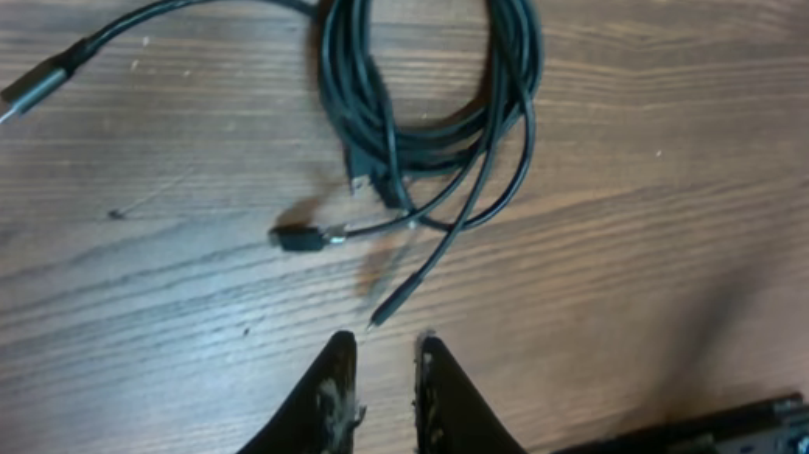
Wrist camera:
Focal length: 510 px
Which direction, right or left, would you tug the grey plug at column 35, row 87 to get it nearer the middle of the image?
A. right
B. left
A.
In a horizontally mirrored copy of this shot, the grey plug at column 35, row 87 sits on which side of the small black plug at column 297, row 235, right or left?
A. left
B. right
B.
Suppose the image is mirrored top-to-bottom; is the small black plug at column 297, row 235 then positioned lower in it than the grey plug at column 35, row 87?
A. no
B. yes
A.
